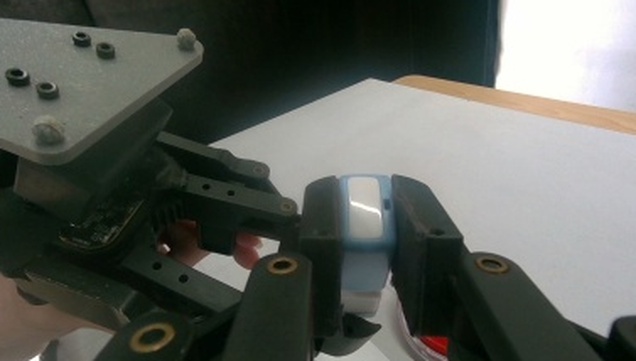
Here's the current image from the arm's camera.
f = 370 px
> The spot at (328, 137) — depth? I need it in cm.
It's 46.3 cm away.
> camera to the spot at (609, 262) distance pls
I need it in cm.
Roughly 22.8 cm from the viewpoint.
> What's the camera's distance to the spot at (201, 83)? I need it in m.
It's 1.158 m away.
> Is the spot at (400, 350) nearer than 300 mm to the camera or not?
Yes
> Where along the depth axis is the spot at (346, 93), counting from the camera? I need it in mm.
Its depth is about 583 mm.
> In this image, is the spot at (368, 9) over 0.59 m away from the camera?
Yes
